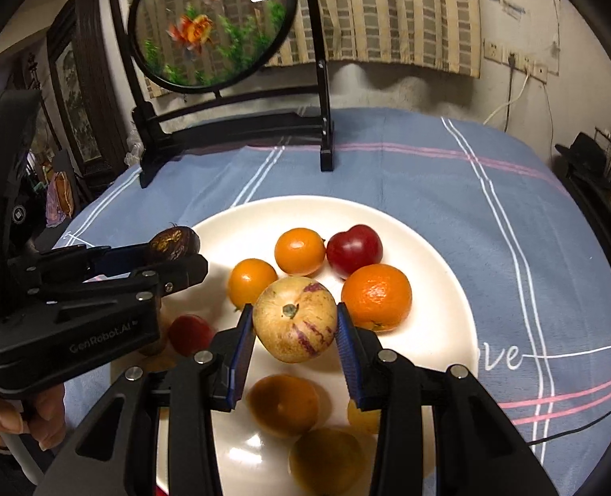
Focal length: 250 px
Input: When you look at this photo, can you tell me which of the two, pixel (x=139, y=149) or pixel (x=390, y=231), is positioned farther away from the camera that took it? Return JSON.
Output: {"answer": "pixel (x=139, y=149)"}
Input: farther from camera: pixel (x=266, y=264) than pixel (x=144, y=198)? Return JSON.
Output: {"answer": false}
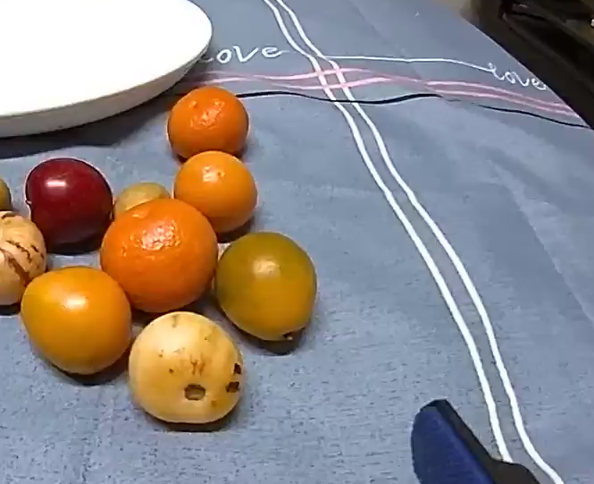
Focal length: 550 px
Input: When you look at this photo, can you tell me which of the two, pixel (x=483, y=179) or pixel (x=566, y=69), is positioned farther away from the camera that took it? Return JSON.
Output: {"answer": "pixel (x=566, y=69)"}
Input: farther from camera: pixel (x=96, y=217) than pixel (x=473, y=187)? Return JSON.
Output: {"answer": false}
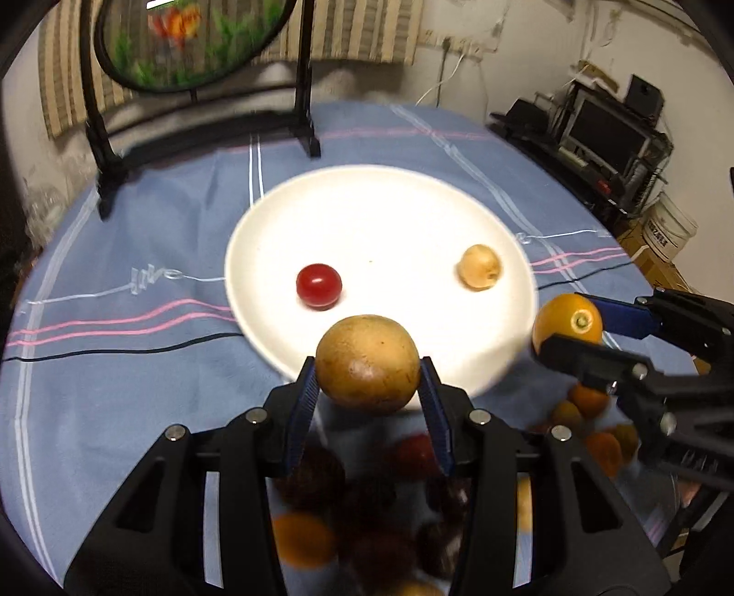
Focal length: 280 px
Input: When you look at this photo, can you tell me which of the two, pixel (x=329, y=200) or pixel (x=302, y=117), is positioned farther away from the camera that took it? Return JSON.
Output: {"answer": "pixel (x=302, y=117)"}
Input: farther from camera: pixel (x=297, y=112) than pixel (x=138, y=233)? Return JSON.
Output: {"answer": true}
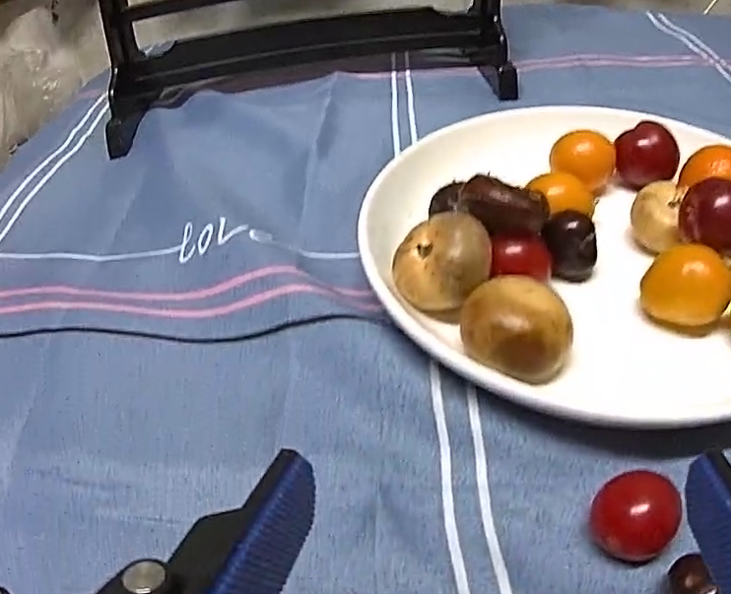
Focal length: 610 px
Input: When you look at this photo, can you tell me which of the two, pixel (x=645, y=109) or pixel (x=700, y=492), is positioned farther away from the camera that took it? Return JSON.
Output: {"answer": "pixel (x=645, y=109)"}
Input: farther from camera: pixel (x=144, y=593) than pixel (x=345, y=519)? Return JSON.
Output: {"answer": false}
